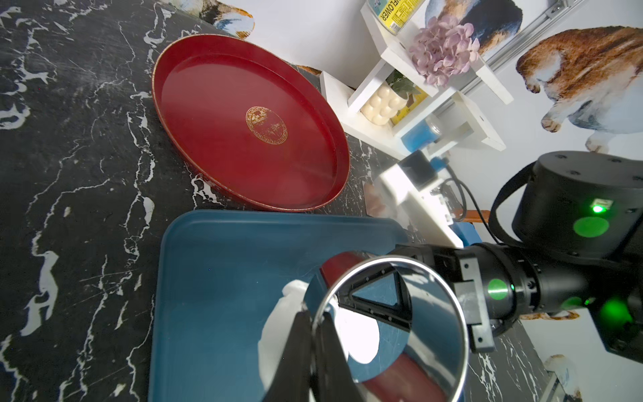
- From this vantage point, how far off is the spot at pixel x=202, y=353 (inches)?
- 7.5 in.
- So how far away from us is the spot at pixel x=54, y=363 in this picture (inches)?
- 5.9 in.
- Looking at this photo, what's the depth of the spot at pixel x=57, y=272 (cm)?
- 16.8 cm.
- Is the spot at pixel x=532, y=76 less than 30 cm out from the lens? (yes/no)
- No.
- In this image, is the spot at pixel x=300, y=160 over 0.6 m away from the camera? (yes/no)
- No.
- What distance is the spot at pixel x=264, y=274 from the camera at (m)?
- 0.249 m.
